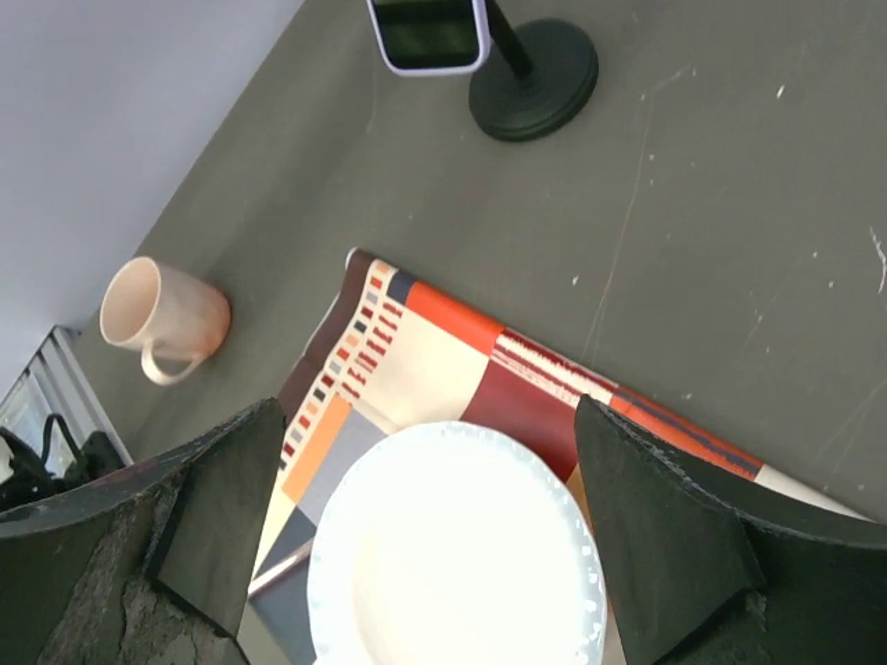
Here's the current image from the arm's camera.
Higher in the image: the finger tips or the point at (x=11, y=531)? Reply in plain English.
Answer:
In the image, the finger tips appear higher than the point at (x=11, y=531).
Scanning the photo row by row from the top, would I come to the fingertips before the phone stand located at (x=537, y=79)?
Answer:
No.
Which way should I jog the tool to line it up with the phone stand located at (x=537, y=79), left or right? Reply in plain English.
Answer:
The answer is right.
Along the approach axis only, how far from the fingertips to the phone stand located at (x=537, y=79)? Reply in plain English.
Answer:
370 mm ahead.
